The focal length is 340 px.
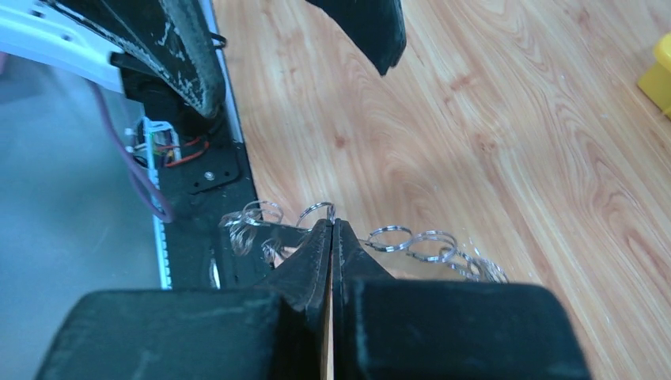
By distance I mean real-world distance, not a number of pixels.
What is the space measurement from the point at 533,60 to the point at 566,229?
0.705 ft

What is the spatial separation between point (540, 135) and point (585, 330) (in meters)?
0.206

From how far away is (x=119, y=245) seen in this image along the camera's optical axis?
0.410 meters

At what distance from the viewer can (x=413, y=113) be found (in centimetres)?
41.8

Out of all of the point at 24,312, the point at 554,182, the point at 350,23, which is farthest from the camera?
the point at 24,312

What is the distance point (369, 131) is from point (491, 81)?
0.164 m

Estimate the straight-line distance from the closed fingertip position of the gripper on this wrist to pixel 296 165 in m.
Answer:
0.274

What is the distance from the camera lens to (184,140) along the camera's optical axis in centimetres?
43.0

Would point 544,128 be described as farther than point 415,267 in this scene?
Yes

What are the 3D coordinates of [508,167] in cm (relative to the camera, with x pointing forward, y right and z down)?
(37.9, 19.8, -2.3)

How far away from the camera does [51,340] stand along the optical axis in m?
0.382

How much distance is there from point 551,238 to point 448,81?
0.713 feet

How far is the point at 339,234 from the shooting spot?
4.79 inches

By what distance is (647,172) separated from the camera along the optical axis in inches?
14.05

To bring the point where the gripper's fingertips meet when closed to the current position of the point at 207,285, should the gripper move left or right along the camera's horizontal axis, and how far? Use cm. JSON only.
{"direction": "left", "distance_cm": 13.2}

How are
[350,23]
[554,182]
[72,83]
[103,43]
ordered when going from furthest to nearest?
[72,83], [554,182], [103,43], [350,23]

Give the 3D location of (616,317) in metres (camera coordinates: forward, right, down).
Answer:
(0.317, 0.268, 0.122)

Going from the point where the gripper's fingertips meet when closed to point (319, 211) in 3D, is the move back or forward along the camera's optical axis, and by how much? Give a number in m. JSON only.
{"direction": "forward", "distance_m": 0.244}

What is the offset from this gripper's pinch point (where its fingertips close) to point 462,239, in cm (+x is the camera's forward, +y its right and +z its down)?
(21.1, 14.5, 3.7)

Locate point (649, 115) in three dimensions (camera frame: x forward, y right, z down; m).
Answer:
(0.376, 0.355, -0.081)

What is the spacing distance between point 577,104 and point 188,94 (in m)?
0.447

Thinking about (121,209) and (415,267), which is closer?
(415,267)

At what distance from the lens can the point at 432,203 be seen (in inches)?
14.87

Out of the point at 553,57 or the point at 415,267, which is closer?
the point at 415,267

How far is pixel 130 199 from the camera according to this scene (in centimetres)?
43.0

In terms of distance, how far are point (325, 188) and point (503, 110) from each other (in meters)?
0.232

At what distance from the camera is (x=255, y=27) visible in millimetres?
502
